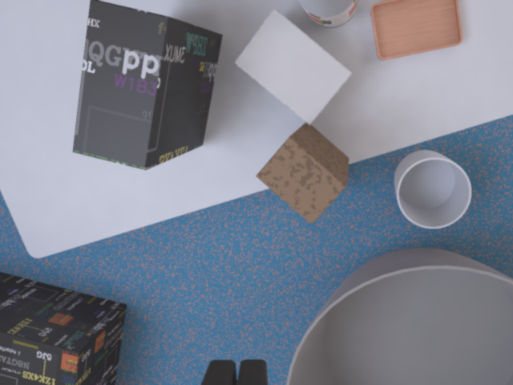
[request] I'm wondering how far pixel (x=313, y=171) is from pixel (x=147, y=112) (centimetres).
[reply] 11.6cm
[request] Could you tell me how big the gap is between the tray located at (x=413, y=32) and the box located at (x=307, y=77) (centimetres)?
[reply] 2.5cm
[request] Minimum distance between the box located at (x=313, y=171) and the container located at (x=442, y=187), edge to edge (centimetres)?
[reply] 4.2cm
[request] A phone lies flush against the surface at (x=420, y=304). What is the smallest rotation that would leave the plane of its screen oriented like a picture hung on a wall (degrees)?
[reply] 90°
